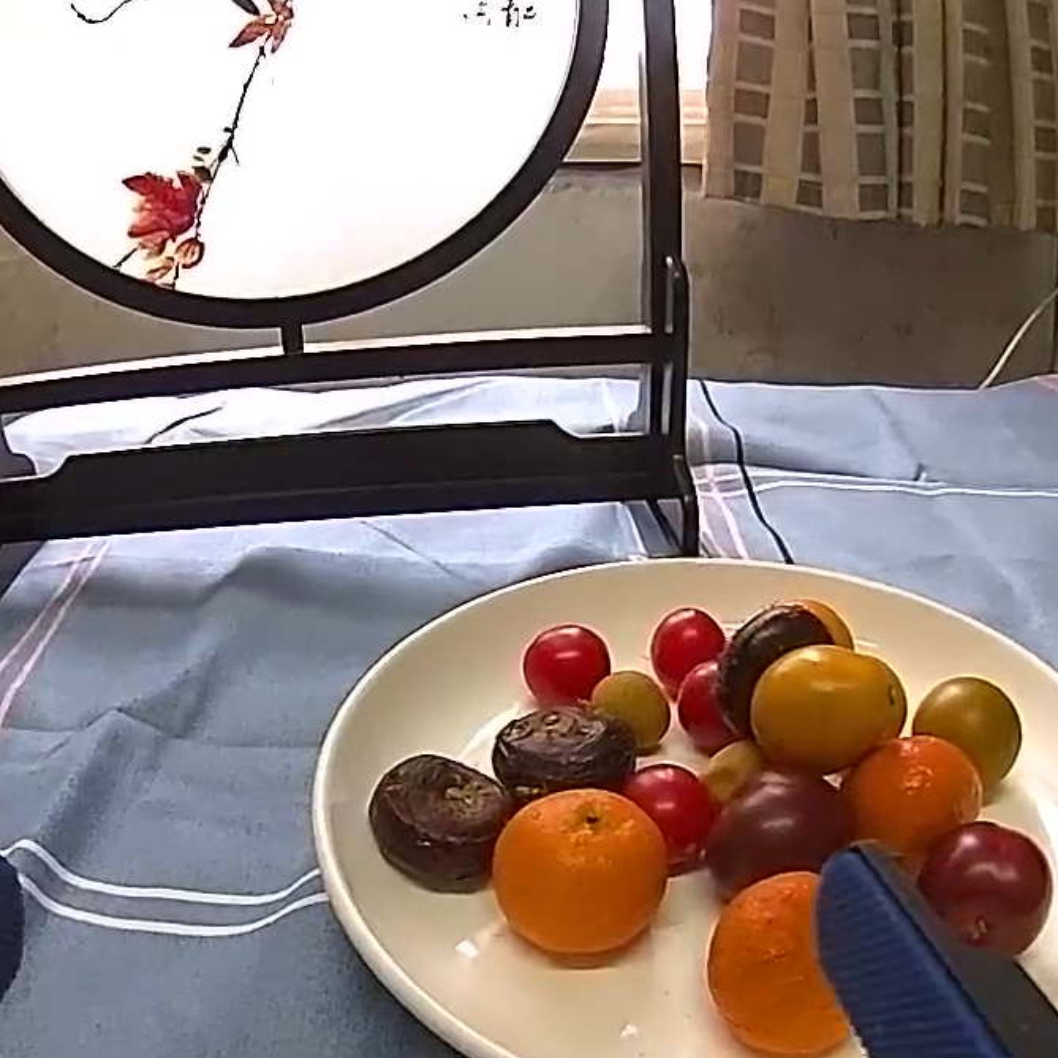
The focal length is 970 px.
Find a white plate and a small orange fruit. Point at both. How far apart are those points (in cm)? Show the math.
White plate: pixel (619, 1039), depth ≈ 21.5 cm
Small orange fruit: pixel (574, 861), depth ≈ 23.0 cm
Offset in the image plane ≈ 4.5 cm
Depth offset = 23.0 - 21.5 = 1.5 cm
Straight-line distance = √(offset in the image plane² + depth offset²) = √(4.5² + 1.5²) = 4.7 cm
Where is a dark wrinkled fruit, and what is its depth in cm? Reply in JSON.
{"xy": [434, 812], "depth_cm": 26.4}
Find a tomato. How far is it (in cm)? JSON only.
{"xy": [566, 661], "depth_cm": 33.0}
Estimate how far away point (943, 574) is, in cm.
41.8
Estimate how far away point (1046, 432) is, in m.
0.568
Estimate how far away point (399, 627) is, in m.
0.417
